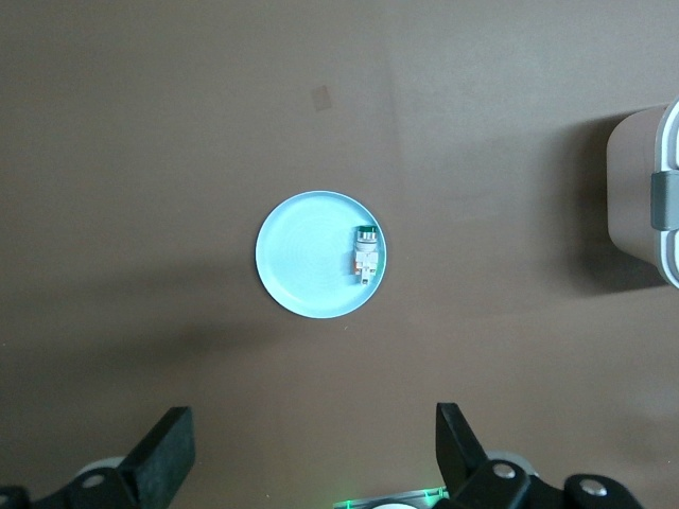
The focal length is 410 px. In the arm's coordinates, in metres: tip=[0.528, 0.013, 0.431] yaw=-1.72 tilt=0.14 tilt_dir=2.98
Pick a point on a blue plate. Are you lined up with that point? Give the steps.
Blue plate: pixel (309, 256)
Where the gripper would land: (336, 234)
Gap right in the image ~ -0.040 m
Gap up in the image ~ -0.031 m
Image right, in the arm's axes = (cos(yaw), sin(yaw)) = (cos(-1.72), sin(-1.72)) = (-0.149, -0.989)
Image up, in the arm's axes = (-sin(yaw), cos(yaw)) = (0.989, -0.149)
Move = gap right * image right + gap up * image up = -0.040 * (-0.149, -0.989) + (-0.031) * (0.989, -0.149) = (-0.025, 0.044) m
New position = tip + move = (0.528, 0.013) + (-0.025, 0.044) = (0.503, 0.057) m
Length of the move = sqrt((-0.025)**2 + 0.044**2) = 0.051 m
Lined up (within 0.02 m)? 0.051 >= 0.02, so no
